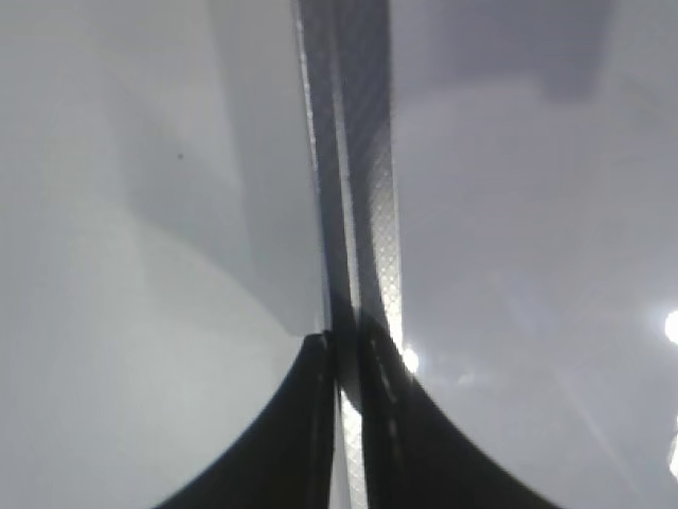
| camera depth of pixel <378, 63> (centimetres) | 9.9 |
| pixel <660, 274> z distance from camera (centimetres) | 12.2 |
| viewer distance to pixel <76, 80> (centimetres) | 9.8 |
